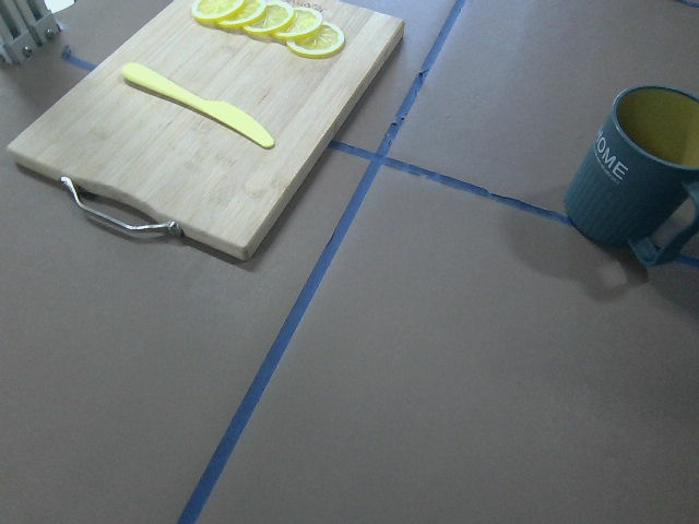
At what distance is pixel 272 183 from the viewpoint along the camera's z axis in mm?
417

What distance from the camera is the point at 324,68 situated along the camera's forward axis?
0.50 m

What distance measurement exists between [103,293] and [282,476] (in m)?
0.19

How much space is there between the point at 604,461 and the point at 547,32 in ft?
1.51

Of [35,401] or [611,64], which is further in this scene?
[611,64]

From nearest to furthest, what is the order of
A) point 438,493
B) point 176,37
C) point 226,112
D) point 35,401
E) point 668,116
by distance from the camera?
point 438,493 → point 35,401 → point 668,116 → point 226,112 → point 176,37

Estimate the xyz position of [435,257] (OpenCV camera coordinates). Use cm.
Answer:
(6.7, -0.6, 40.0)

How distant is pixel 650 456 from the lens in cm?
32.1

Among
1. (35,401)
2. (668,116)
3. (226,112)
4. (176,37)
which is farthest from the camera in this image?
(176,37)

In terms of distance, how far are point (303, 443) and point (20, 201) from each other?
0.31m

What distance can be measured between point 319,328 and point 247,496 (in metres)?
0.12

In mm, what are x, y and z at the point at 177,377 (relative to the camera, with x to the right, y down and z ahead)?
(-116, 76, 343)

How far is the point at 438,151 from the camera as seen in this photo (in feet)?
1.52

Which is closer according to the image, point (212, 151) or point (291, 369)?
point (291, 369)

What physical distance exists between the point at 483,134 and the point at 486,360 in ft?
0.74

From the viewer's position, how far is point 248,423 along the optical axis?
0.33 metres

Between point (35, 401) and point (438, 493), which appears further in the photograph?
point (35, 401)

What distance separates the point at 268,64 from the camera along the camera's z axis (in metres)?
0.50

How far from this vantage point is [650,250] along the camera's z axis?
39.2cm

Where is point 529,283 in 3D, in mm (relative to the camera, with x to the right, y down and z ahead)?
(137, 14, 389)

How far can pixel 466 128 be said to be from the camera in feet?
1.58

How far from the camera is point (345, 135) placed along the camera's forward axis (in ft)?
1.55

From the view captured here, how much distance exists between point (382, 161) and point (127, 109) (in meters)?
0.24
